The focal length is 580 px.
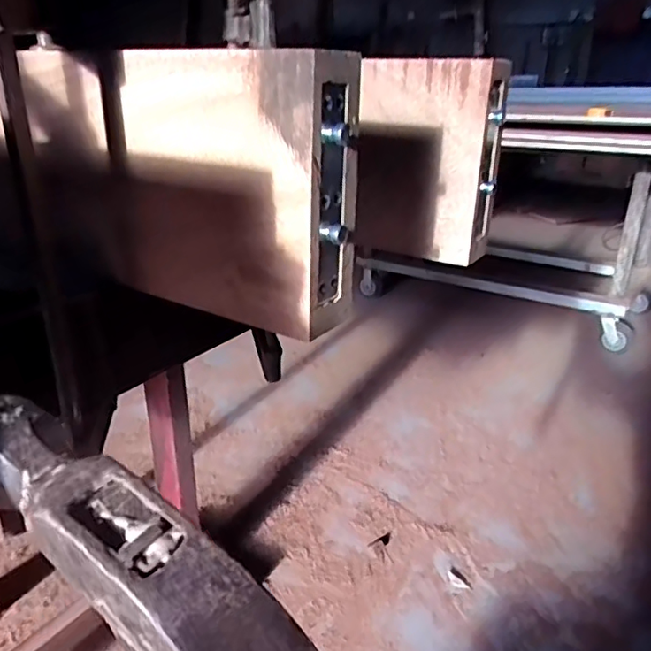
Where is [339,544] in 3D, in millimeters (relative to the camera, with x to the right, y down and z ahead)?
(29, 464, 1224)

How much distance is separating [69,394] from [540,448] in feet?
4.58

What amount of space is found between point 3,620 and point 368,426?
3.076ft

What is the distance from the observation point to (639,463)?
4.866 feet

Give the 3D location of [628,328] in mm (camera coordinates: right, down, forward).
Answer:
(1016, 10, 1937)

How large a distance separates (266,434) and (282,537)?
37.2 centimetres

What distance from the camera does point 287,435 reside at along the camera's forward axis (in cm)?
156.5

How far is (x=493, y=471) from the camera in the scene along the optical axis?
1460 millimetres

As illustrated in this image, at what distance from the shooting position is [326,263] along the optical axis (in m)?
0.34

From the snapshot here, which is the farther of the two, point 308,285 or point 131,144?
point 131,144

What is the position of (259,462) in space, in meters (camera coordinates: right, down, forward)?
(-0.167, 0.347, 1.467)

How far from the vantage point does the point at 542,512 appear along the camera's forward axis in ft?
4.30

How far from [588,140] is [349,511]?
1.43 meters

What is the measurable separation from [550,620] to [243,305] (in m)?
1.02

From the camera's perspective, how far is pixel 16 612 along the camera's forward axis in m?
1.05

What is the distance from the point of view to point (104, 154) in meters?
0.40

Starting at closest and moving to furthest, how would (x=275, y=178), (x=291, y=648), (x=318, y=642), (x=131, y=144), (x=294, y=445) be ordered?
(x=291, y=648), (x=275, y=178), (x=131, y=144), (x=318, y=642), (x=294, y=445)

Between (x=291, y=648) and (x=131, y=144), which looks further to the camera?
(x=131, y=144)

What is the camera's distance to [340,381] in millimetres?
1795

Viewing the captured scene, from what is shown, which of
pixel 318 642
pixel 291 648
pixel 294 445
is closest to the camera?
pixel 291 648

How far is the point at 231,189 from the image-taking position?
33.9cm

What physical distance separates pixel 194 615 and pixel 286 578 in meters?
1.10

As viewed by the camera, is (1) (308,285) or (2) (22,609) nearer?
(1) (308,285)
